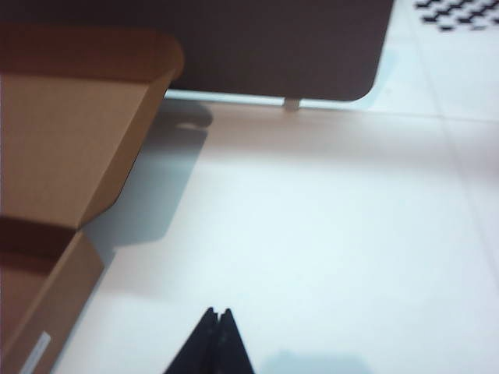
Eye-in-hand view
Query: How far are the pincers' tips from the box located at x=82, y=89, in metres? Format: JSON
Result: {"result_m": 0.377}
